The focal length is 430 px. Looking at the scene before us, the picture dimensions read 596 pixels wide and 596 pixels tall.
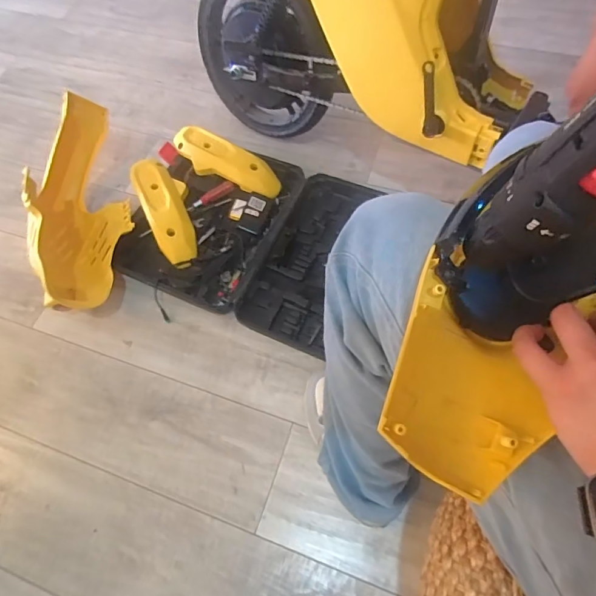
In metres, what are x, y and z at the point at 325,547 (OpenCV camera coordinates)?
(0.046, 0.428, 0.729)

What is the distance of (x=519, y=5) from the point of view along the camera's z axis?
1.335m

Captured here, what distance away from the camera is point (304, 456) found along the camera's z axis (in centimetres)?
78.9

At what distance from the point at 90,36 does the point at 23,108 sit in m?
0.328

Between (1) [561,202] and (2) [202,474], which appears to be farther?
(2) [202,474]

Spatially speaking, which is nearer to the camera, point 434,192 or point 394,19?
point 394,19

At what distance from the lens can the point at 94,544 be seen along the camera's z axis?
0.743 meters

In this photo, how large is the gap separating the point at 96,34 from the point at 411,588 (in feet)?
5.460

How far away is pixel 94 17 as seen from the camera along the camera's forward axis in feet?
4.486

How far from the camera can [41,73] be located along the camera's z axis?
1293 mm

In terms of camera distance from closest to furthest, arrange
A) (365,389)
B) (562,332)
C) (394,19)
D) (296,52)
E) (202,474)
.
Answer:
1. (562,332)
2. (365,389)
3. (394,19)
4. (202,474)
5. (296,52)

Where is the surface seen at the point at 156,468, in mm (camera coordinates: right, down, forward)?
(-265, 319, 795)

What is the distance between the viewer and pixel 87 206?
3.401 feet

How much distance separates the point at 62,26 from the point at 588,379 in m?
1.719

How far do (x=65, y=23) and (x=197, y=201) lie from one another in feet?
2.971

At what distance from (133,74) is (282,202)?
25.30 inches

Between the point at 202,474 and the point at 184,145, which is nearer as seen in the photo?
the point at 202,474

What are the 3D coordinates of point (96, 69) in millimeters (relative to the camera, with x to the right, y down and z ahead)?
(-607, -689, 1284)

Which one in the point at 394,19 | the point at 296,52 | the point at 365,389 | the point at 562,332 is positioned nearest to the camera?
the point at 562,332

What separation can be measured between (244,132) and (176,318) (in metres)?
0.543

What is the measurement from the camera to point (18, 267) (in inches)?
39.16

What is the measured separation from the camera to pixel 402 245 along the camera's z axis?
38.1 cm

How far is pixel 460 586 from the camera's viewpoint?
433 mm
